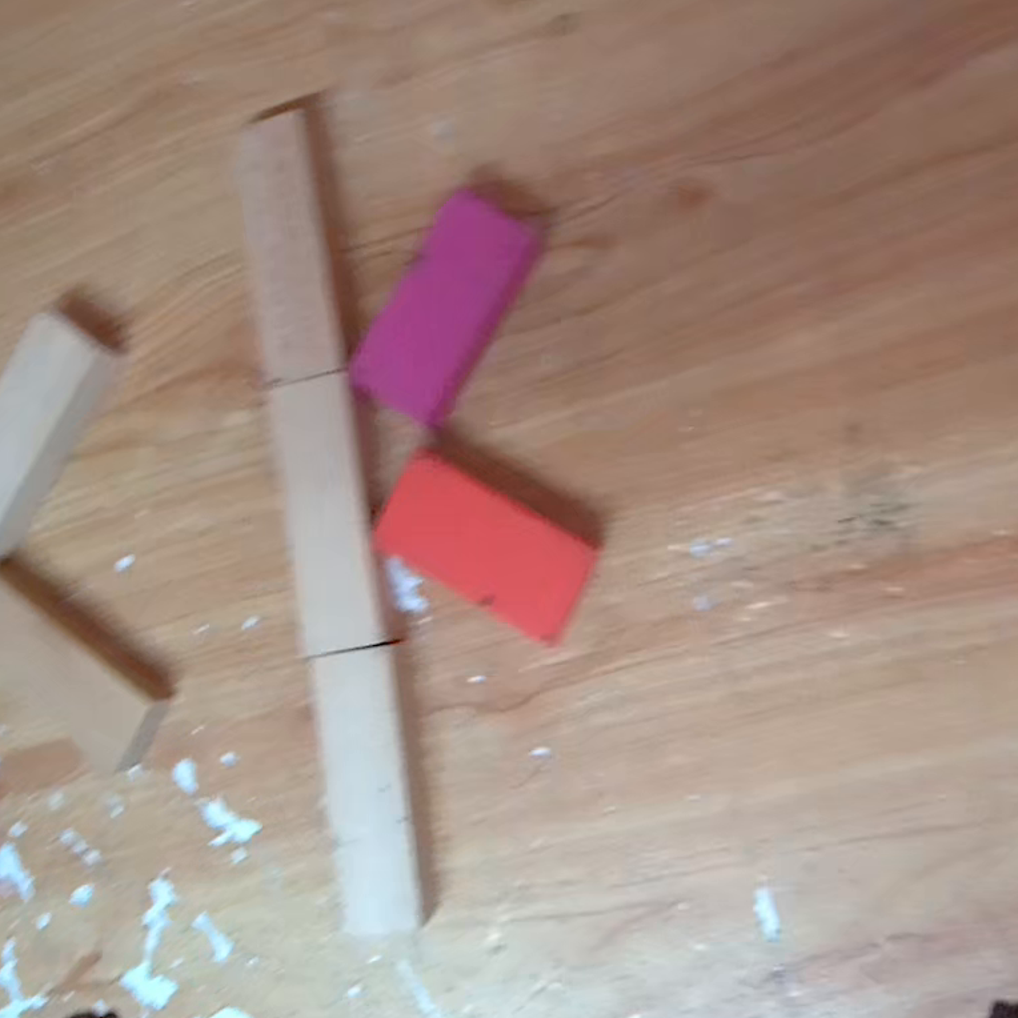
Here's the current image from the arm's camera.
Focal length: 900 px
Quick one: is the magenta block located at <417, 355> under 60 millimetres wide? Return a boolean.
True
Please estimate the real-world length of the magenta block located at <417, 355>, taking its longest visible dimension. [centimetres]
About 6.1 centimetres.
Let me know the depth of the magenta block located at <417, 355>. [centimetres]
That's 26.1 centimetres.
